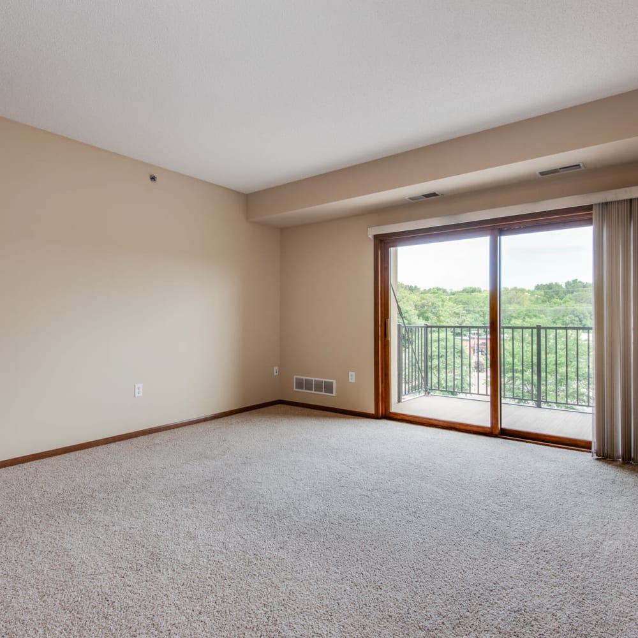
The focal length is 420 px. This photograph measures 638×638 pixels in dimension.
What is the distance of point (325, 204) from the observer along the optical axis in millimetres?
4145

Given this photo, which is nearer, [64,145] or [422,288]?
[64,145]

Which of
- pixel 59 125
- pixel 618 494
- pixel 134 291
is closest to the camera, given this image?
pixel 618 494

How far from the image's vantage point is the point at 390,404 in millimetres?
4492

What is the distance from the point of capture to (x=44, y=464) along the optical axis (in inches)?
120

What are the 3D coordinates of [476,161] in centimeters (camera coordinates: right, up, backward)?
(120, 120, -321)

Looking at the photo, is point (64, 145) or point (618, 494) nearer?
point (618, 494)

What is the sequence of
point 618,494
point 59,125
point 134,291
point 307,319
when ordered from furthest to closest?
point 307,319, point 134,291, point 59,125, point 618,494

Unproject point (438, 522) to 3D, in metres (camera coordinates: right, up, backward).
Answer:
(0.62, -1.05, -2.18)

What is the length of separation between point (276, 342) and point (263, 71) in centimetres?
335

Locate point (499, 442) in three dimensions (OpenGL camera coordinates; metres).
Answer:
(1.52, -1.04, -3.56)

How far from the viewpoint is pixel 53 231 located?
10.7 feet

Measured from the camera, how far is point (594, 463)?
305cm

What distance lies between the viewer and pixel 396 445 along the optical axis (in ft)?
11.6

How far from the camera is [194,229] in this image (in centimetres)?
433

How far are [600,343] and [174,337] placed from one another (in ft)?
12.0

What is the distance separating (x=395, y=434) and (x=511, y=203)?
2265 mm

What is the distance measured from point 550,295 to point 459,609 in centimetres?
284

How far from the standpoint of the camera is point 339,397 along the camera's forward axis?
4.77 metres

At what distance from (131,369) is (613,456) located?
3946 millimetres

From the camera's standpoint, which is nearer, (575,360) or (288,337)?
(575,360)

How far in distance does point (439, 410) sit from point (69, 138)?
4212mm

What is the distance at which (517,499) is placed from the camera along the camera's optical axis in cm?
245
